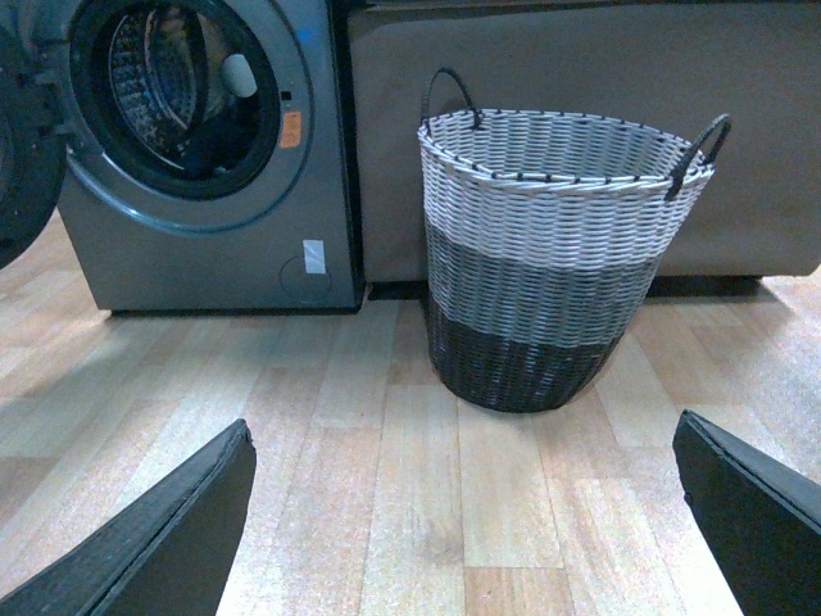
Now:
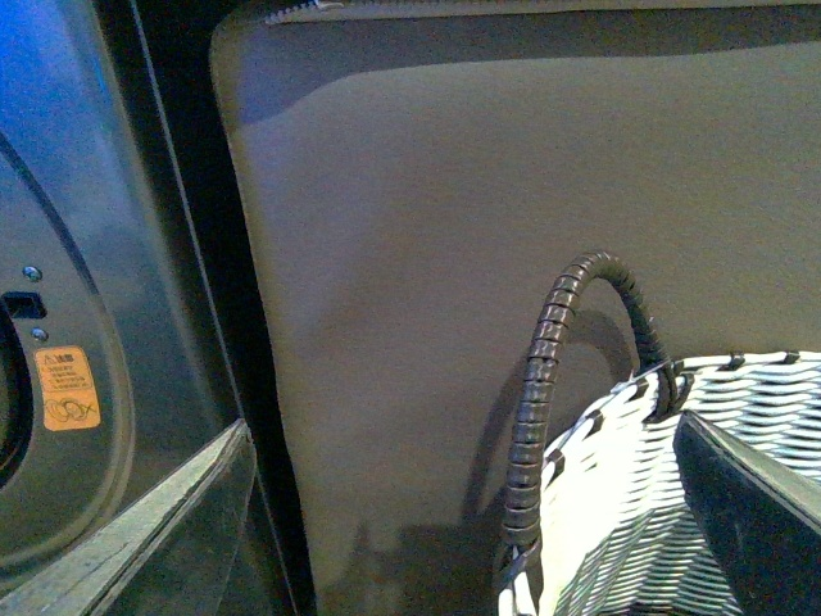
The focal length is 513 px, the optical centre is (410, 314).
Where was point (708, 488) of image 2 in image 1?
on the gripper
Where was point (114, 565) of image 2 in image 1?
on the gripper
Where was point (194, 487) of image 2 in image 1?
on the gripper
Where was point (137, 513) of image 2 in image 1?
on the gripper
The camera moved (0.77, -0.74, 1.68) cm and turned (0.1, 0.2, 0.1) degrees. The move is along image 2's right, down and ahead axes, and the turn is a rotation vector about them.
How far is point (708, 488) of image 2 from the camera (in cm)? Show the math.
Match in image 1: it moves with the camera, so can't triangulate
Depth by eye ≈ 8.8 cm
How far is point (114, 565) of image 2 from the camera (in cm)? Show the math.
Match in image 1: it moves with the camera, so can't triangulate
Depth by eye ≈ 6.6 cm
